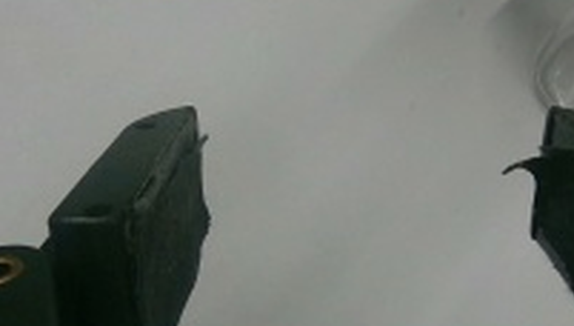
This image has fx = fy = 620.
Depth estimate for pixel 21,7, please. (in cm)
25.7 cm.
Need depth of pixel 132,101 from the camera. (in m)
0.239 m.
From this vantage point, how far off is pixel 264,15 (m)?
0.260 m.
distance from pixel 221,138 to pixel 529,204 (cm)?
11.7 cm.
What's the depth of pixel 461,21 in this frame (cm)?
26.4 cm.
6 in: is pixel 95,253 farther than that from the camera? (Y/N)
N.
